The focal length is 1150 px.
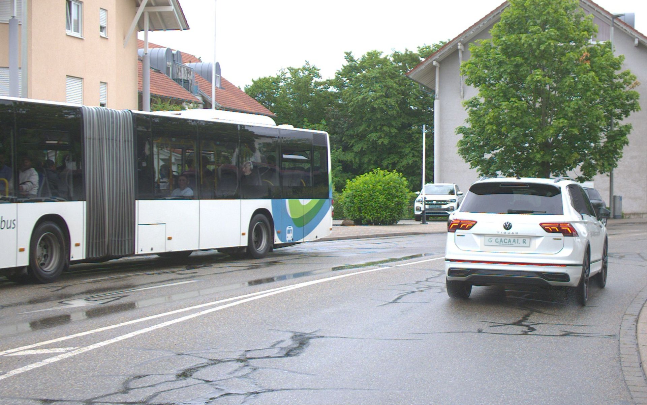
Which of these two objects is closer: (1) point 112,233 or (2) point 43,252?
(2) point 43,252

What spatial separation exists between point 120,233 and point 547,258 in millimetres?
8012

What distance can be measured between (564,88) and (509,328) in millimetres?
38939

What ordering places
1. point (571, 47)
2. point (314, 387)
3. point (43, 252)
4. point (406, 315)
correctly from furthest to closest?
point (571, 47) > point (43, 252) > point (406, 315) > point (314, 387)

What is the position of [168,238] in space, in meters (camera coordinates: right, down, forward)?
(-2.69, 0.69, 20.37)

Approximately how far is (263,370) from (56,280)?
8704 millimetres

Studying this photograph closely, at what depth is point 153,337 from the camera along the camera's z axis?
11.5 meters

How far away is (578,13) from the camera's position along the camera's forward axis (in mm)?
50319

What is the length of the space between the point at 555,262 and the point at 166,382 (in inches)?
252

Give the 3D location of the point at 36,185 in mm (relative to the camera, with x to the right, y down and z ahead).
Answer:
(-4282, -194, 17355)

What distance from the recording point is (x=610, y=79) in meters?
48.5

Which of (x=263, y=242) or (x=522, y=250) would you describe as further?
(x=263, y=242)

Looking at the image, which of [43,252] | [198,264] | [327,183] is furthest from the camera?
[327,183]

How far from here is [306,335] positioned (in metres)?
11.7

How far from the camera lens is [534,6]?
4903cm

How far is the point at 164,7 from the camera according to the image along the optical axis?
159ft

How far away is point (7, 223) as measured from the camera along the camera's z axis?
16.4 metres

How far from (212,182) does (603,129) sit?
2819cm

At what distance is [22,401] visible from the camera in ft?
26.8

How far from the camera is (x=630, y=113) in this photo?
1937 inches

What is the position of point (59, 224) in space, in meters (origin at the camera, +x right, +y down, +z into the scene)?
(-4.01, 0.40, 17.71)

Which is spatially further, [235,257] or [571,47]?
[571,47]

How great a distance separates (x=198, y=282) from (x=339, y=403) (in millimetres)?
9778
